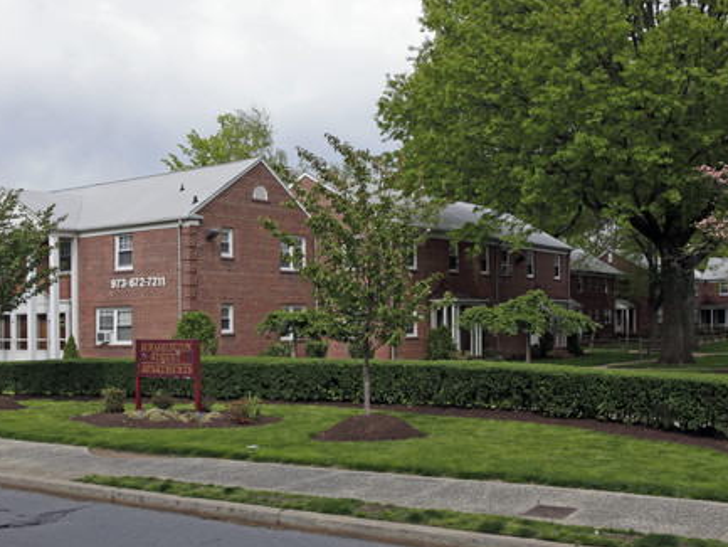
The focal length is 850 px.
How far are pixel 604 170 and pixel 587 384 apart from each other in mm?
13405

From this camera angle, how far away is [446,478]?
35.4 ft

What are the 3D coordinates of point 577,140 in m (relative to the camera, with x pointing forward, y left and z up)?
(26.31, -6.41, 4.01)

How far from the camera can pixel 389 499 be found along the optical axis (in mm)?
9687

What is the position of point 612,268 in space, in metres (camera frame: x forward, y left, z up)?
(71.66, -20.31, 0.40)

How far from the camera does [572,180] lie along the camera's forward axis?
2973 centimetres

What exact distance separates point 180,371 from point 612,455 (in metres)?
9.55

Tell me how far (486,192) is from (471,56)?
4.89 metres

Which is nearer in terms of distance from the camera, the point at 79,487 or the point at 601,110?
the point at 79,487

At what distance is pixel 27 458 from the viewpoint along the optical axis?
12.8 metres

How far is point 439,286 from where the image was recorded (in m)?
40.3

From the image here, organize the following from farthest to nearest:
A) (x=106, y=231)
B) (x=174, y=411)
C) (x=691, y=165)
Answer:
1. (x=106, y=231)
2. (x=691, y=165)
3. (x=174, y=411)

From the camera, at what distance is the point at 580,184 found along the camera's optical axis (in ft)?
98.4

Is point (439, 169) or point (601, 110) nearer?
point (601, 110)

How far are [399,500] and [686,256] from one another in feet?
86.4

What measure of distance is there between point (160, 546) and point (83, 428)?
340 inches

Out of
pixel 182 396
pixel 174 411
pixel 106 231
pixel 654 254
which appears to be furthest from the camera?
pixel 654 254

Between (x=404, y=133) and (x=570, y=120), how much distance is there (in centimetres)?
930

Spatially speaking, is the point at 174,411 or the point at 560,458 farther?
the point at 174,411

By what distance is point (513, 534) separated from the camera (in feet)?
26.2

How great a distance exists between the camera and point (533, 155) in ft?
94.1

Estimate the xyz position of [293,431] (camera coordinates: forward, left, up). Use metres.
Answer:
(15.45, 1.29, -2.89)

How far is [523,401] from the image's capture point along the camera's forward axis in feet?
57.9
